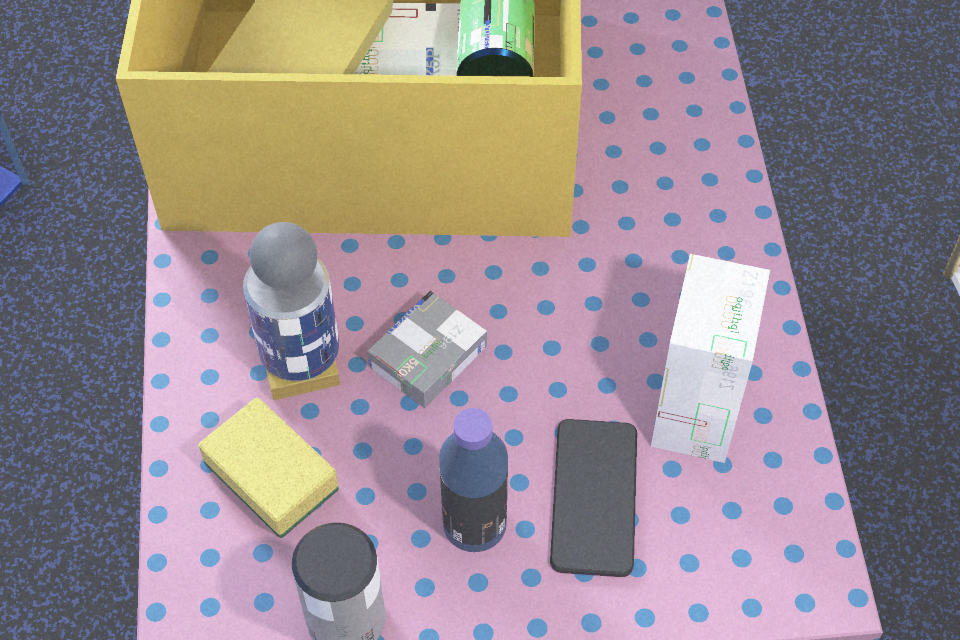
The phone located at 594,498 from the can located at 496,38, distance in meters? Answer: 0.4 m or so.
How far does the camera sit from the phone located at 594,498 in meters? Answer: Its depth is about 1.3 m.
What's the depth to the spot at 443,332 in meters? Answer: About 1.4 m.
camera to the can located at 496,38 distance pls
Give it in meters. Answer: About 1.5 m from the camera.
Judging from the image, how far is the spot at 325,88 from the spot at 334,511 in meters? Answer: Looks like 0.4 m.
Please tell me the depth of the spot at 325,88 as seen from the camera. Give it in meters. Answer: 1.3 m from the camera.
